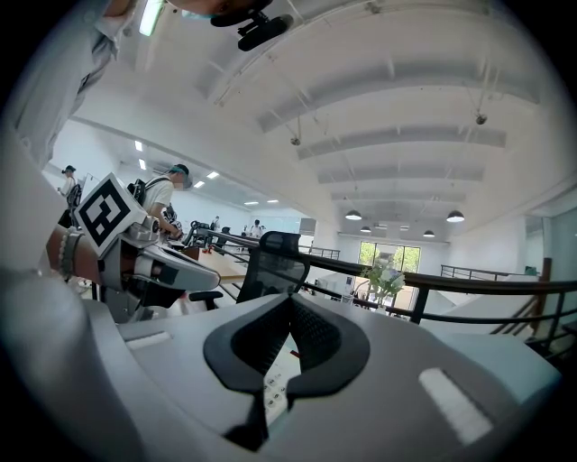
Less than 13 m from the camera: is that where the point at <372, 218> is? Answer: yes
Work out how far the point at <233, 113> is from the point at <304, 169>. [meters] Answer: The estimated distance from the point at <304, 169> to the point at <233, 113> is 2.75 m.
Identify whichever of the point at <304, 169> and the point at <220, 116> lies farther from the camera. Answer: Depth comparison of the point at <304, 169> and the point at <220, 116>: the farther is the point at <304, 169>.
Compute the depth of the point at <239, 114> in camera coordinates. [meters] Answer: Relative to the camera, the point at <239, 114> sits at a depth of 2.44 m.
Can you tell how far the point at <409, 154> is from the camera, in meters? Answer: From the lens, the point at <409, 154> is about 2.66 m away.
